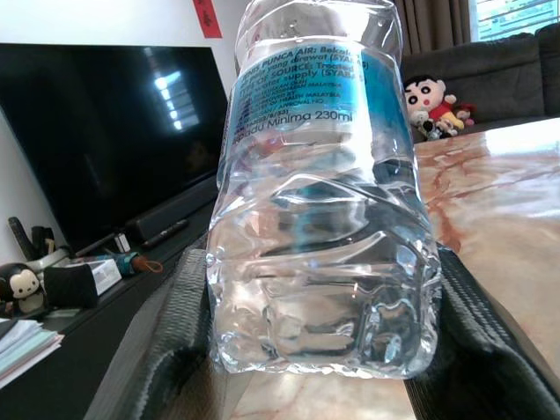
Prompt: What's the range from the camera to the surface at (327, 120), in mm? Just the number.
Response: 79

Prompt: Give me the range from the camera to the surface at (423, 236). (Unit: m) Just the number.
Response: 0.069

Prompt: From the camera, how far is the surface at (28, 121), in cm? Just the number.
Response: 91.5

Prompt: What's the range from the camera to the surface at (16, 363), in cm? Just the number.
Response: 63.8

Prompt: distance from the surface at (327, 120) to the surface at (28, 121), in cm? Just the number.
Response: 108.3

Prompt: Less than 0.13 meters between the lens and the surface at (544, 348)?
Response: no

